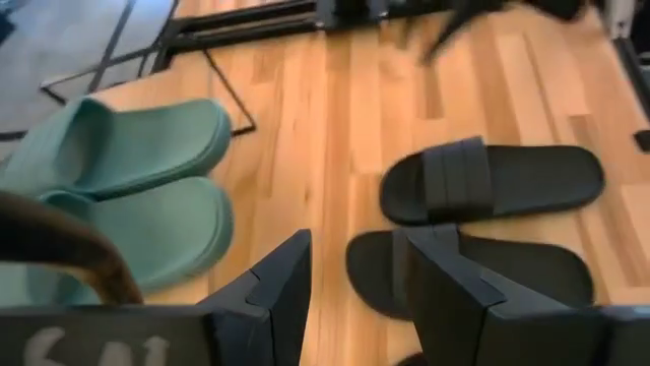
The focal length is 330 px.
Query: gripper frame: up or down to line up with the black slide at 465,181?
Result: Down.
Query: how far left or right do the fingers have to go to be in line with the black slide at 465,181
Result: Right 14.0 centimetres.
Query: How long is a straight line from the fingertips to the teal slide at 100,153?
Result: 32.5 centimetres.
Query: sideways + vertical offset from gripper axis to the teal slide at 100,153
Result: Left 23.8 centimetres and down 2.5 centimetres.
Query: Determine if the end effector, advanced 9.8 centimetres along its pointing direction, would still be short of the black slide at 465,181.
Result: Yes.
